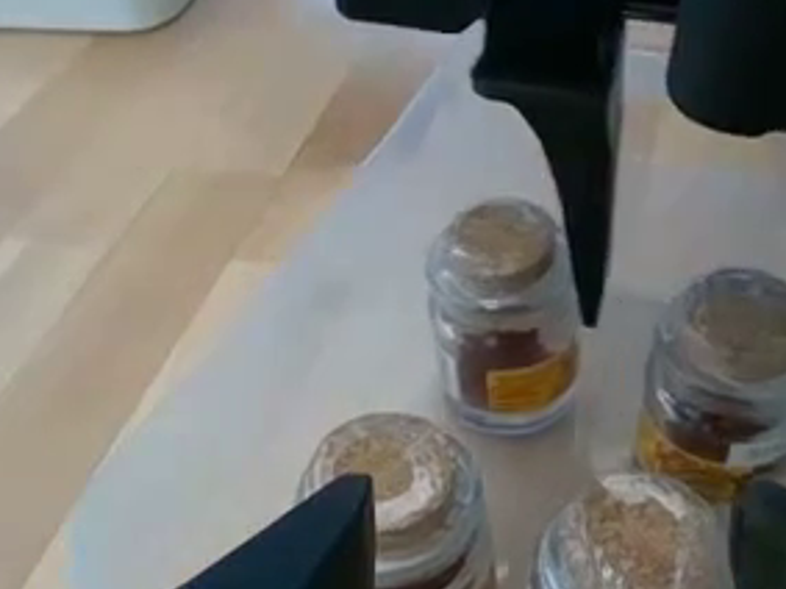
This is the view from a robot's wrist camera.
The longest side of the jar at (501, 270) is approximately six centimetres.
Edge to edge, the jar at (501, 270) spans four centimetres.
